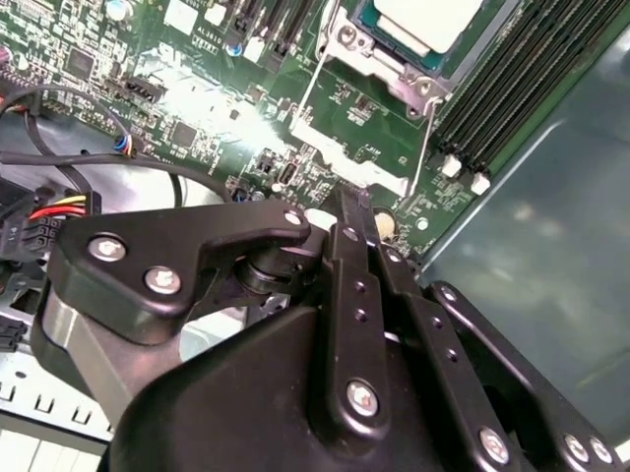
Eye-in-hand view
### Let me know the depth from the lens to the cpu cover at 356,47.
About 18.6 centimeters

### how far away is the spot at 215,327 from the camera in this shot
About 17.4 centimeters

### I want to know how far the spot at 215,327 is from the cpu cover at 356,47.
About 14.7 centimeters

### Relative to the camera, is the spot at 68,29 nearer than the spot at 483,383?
No

